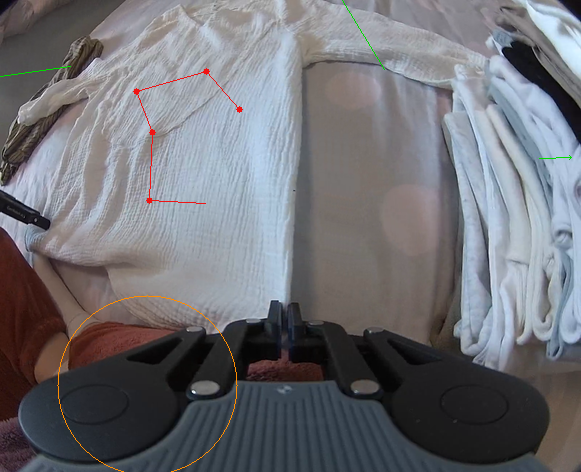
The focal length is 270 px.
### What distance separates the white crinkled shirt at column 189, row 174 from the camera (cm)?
28

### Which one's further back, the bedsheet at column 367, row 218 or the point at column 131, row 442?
bedsheet at column 367, row 218

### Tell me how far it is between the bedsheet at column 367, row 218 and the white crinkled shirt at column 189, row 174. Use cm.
19

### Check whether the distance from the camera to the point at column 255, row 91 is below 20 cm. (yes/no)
no

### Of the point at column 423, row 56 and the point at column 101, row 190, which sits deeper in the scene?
point at column 101, row 190

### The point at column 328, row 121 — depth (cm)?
27

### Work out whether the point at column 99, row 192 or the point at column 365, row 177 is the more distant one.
point at column 99, row 192

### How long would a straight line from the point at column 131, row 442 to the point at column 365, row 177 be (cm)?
26

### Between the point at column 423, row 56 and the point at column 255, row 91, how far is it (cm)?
23

